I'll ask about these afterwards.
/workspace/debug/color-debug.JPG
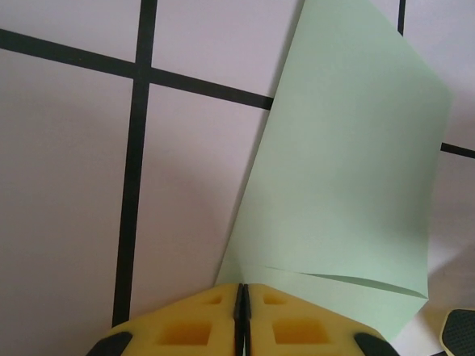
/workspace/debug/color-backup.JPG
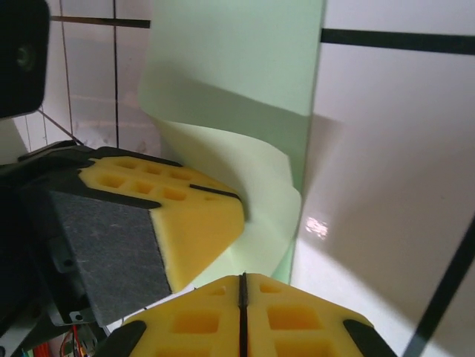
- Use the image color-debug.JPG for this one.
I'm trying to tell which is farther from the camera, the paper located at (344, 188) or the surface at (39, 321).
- the paper located at (344, 188)
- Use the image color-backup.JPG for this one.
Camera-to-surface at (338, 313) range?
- 6.5 centimetres
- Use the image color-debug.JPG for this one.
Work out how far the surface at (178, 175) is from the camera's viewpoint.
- 8.4 centimetres
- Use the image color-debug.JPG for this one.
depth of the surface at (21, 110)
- 6.7 centimetres
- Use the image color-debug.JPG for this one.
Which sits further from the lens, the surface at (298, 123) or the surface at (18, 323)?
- the surface at (298, 123)
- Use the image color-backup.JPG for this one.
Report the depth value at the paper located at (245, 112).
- 11.7 centimetres
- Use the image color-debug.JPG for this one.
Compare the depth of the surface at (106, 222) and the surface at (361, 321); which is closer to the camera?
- the surface at (106, 222)
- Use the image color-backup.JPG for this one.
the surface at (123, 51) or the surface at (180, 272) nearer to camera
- the surface at (180, 272)
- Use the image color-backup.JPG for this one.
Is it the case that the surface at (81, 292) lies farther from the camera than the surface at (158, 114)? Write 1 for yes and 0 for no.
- 0
